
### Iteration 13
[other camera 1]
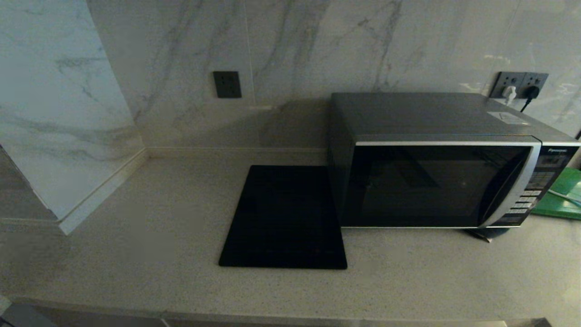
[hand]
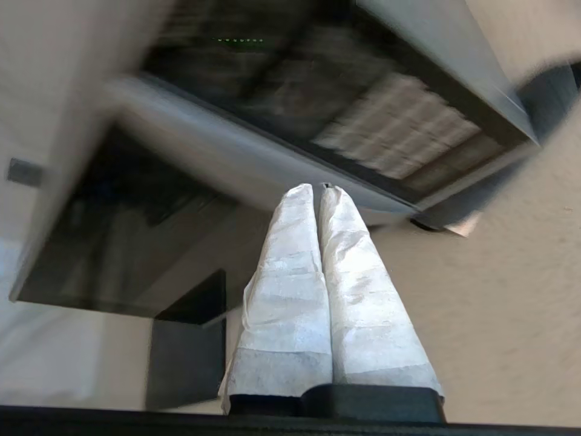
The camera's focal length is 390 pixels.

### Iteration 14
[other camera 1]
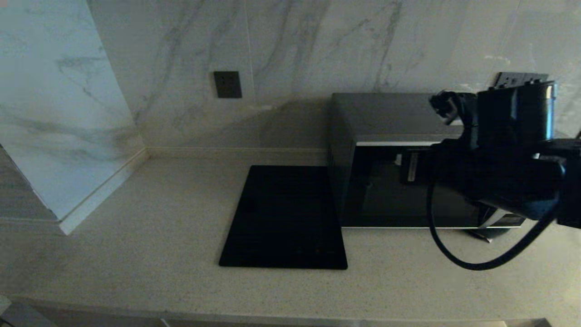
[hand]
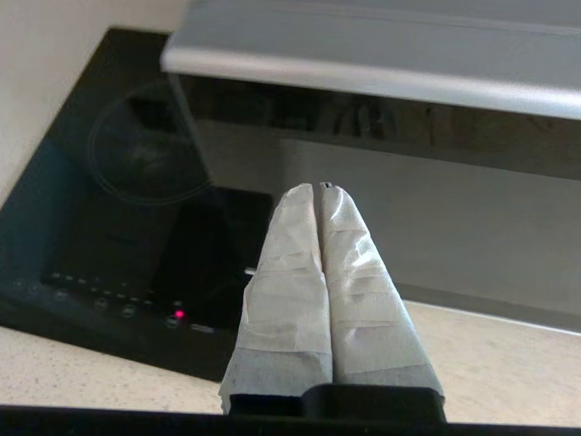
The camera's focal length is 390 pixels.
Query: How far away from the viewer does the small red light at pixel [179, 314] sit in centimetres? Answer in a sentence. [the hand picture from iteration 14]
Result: I'd estimate 34.4 centimetres.

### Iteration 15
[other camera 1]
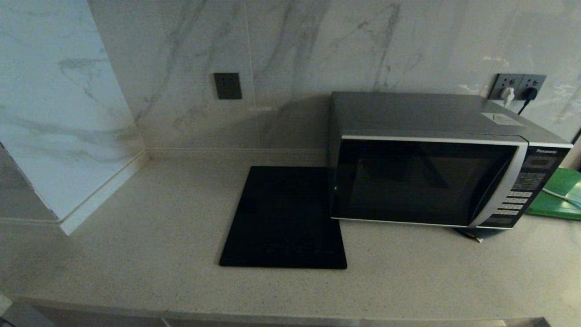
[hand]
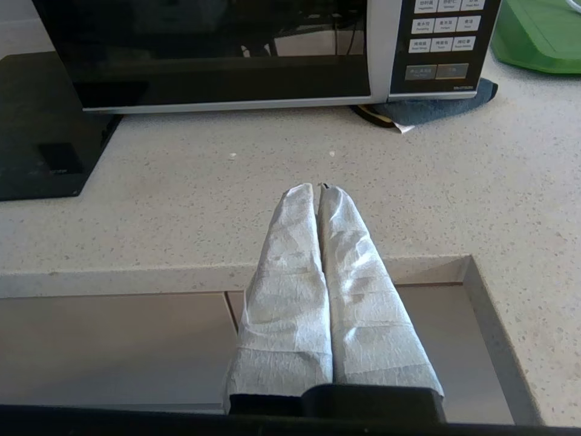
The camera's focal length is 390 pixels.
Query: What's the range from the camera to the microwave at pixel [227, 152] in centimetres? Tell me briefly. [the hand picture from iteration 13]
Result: Roughly 23.3 centimetres.
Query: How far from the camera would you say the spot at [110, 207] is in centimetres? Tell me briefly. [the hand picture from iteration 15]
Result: 35.9 centimetres or so.
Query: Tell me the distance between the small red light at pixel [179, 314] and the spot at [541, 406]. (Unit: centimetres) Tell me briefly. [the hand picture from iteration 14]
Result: Just about 30.3 centimetres.
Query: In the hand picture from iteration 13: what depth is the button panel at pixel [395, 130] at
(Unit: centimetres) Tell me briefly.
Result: About 24.9 centimetres.
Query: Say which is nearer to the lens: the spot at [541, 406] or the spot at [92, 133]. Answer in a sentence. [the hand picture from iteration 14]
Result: The closer one is the spot at [541, 406].
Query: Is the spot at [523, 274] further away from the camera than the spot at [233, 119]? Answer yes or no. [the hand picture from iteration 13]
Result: Yes.
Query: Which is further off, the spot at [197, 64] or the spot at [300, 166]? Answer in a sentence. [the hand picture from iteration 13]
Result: The spot at [300, 166] is deeper.
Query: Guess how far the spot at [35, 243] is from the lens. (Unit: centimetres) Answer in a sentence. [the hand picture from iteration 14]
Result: The spot at [35, 243] sits about 38.5 centimetres away.
